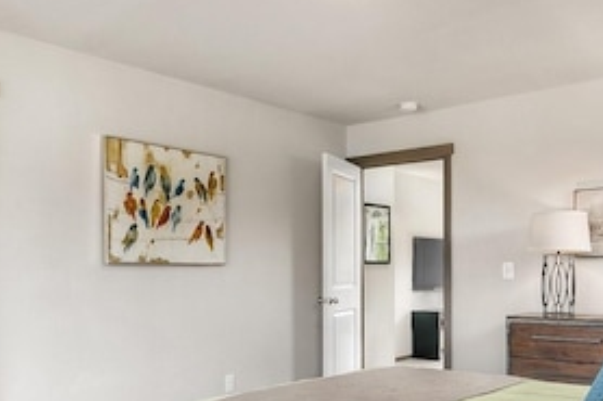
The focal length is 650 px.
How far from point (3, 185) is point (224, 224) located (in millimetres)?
1607

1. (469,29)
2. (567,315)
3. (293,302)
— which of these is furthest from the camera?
(293,302)

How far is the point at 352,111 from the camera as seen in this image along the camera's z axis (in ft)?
17.3

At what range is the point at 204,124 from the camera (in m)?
4.52

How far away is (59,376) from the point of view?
11.4 feet

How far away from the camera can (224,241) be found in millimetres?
4540

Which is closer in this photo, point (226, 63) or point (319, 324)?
point (226, 63)

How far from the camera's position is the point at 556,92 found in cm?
469

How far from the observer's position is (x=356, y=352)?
17.4 ft

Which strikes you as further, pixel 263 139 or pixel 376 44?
pixel 263 139

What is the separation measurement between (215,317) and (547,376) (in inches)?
84.6

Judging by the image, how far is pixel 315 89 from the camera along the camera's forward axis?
464 cm

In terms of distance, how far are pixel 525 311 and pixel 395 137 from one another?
171 centimetres

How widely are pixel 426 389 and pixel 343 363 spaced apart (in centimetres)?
265

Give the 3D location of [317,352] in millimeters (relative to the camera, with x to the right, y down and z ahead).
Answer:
(123, 1265, 5320)

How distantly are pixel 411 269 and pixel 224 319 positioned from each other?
4607 mm

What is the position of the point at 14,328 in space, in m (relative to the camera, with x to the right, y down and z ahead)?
(-1.53, 0.68, 3.30)

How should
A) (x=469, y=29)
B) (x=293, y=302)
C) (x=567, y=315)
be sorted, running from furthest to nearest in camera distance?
(x=293, y=302) > (x=567, y=315) > (x=469, y=29)

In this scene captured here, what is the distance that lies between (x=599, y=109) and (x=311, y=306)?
97.3 inches

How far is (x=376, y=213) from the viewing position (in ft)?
25.1

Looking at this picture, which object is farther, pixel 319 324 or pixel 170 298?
pixel 319 324

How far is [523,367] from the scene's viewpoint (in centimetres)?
412

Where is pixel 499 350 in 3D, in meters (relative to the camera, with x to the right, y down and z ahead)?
(1.40, 1.09, 4.73)
